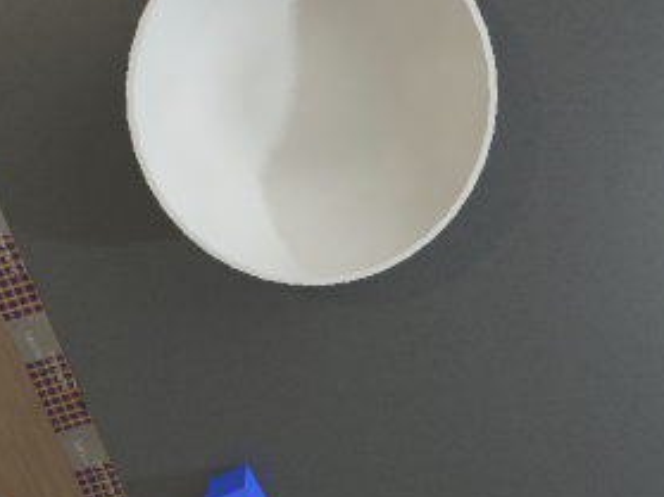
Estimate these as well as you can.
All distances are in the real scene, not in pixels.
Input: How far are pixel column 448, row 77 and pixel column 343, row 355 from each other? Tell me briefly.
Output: Straight line: 5.8 inches.
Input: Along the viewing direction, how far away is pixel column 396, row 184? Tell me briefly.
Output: 15.5 inches.
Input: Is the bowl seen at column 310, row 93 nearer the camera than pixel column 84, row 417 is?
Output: Yes
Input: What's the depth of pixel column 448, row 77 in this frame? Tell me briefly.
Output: Close to 14.8 inches.
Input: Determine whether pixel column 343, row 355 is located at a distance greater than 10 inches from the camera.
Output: Yes
